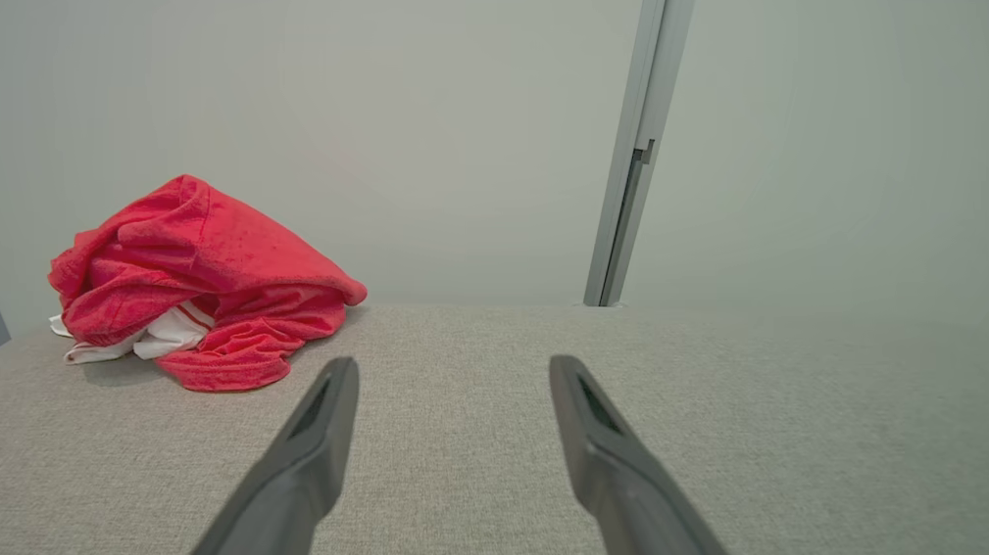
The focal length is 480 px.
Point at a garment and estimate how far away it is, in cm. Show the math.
Position in the image: (202, 284)
Edges: (89, 230), (285, 375)
Span in the image = √((285 − 89)² + (375 − 230)²) = 244 px
Physical span ≈ 16.3 cm
Distance from the camera = focal length × physical span / span in the image = 480 × 16.3 / 244 = 32.1 cm
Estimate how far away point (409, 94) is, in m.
0.649
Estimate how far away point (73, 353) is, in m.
0.354
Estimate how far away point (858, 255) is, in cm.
81.7
